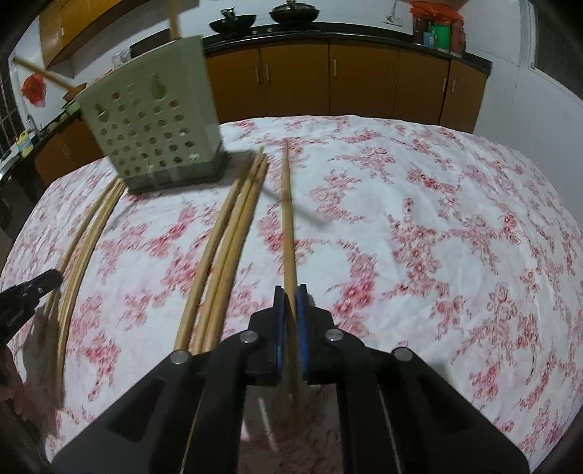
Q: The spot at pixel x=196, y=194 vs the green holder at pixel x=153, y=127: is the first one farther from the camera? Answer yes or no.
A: Yes.
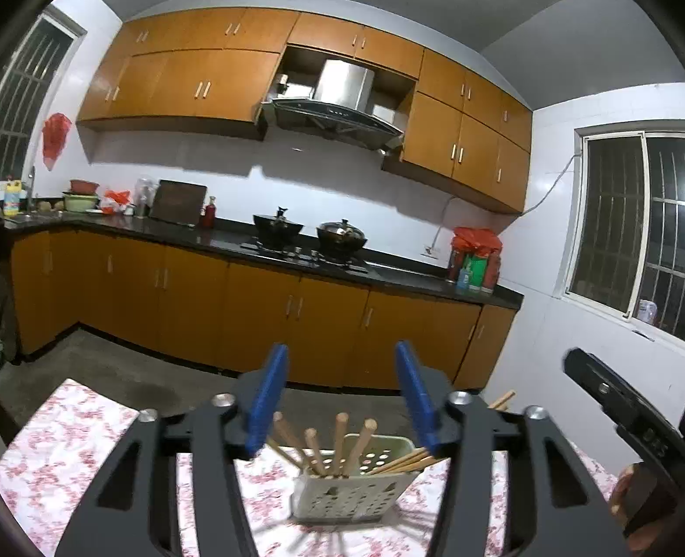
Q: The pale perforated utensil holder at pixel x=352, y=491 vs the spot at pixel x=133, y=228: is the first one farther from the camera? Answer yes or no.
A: No.
